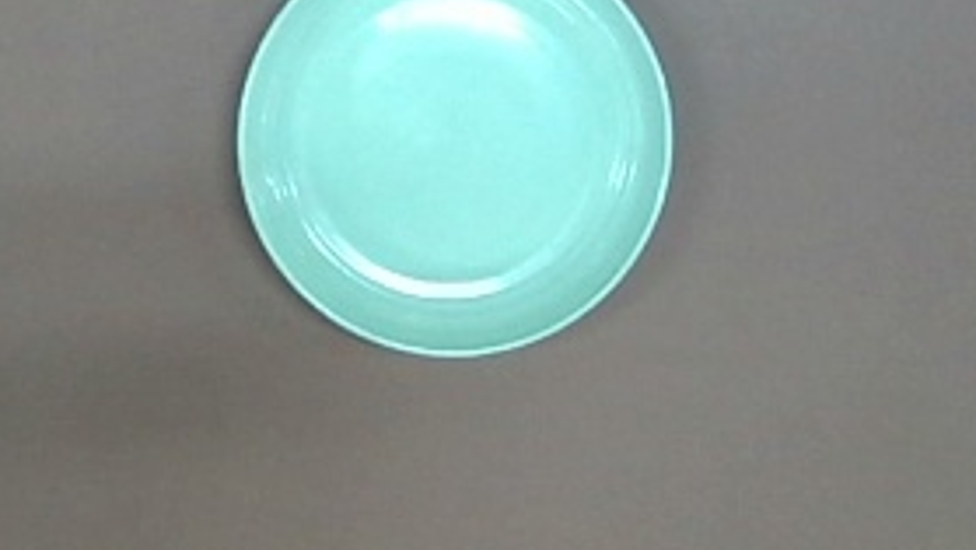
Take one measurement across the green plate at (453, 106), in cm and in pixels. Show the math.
Actual size ≈ 19.8 cm
Opposite edges: (239, 140), (669, 140)
Apparent size = 669 - 239 = 430 px
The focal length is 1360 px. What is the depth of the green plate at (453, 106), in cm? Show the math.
Distance from the camera = focal length × actual size / apparent size = 1360 × 19.8 / 430 = 62.6 cm
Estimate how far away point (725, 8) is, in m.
0.637
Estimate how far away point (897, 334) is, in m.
0.652
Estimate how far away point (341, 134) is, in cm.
63.9
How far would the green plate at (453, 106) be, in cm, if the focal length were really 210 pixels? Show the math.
Distance from the camera = focal length × actual size / apparent size = 210 × 19.8 / 430 = 9.7 cm
